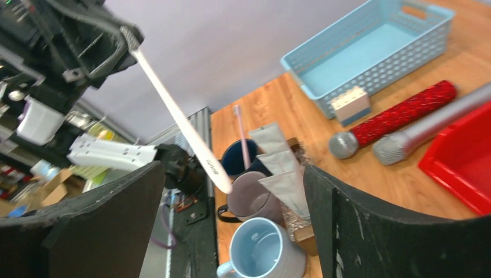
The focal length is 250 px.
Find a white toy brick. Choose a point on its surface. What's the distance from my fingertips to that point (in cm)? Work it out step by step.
Where the fingertips would meet: at (233, 167), depth ≈ 14.9 cm
White toy brick: at (350, 104), depth ≈ 48.5 cm
Forward = object depth − fingertip depth = 48.5 − 14.9 = 33.6 cm
Right of the fingertips ≈ 21.7 cm
Down from the fingertips ≈ -8.3 cm
Total distance = √(forward² + right² + down²) = √(33.6² + 21.7² + (-8.3)²) = 40.9 cm
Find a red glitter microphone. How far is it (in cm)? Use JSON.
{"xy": [427, 101], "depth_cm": 42.7}
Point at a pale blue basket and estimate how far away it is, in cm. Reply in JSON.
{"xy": [381, 41], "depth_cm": 61.0}
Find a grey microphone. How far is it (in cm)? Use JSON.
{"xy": [398, 144], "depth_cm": 40.0}
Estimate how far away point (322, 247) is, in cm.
11.1
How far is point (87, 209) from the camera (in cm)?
7.8
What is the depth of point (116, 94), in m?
0.777
